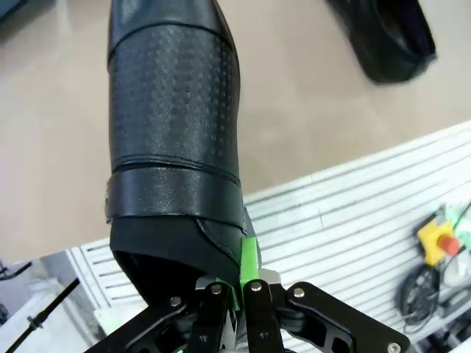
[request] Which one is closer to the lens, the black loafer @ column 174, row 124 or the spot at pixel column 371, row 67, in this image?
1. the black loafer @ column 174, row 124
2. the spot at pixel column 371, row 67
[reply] 1
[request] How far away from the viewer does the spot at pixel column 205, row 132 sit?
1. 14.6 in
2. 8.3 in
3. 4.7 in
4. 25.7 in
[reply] 3
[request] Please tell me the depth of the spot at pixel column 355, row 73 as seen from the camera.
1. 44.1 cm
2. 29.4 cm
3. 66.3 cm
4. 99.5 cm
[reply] 2
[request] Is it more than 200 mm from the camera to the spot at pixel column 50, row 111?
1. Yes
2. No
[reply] 1
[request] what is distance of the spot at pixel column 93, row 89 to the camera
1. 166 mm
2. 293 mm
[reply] 2
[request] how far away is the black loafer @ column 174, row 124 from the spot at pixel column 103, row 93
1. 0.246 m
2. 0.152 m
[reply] 1
